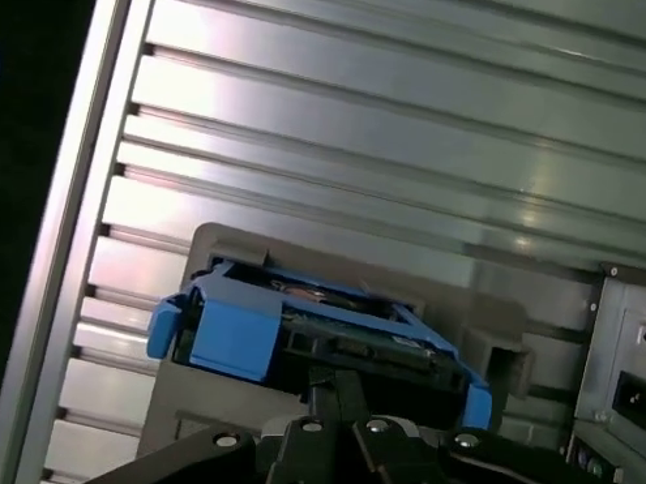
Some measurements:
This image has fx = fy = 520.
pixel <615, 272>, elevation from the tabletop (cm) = 2
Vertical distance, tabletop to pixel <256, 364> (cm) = 16
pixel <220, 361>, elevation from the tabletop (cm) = 16
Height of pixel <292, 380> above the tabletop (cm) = 16
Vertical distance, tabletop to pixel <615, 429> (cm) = 3
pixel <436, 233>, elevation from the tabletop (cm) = 0
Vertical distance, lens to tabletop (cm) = 33
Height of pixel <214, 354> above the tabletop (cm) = 16
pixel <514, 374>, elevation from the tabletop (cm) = 4
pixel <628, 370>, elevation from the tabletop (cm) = 3
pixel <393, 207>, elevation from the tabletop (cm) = 0
